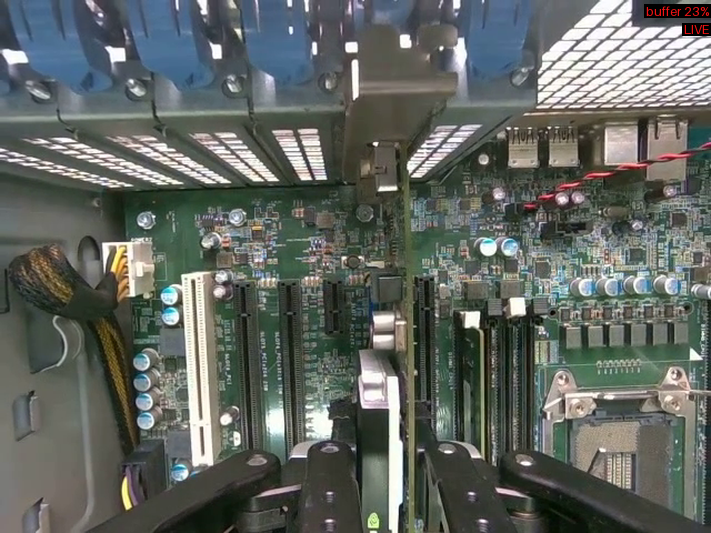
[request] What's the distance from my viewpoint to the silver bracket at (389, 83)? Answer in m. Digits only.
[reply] 0.09
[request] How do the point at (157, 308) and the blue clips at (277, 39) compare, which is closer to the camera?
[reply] blue clips at (277, 39)
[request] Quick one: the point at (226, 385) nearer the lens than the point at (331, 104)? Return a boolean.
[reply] false
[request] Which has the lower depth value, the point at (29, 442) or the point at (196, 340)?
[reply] point at (29, 442)
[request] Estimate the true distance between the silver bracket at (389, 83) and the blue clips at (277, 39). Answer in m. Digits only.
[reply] 0.02
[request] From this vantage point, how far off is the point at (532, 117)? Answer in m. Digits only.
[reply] 0.17
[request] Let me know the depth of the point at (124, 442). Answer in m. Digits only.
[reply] 0.20
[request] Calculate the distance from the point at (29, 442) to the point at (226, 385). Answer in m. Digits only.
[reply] 0.08
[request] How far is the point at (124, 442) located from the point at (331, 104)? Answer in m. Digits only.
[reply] 0.19
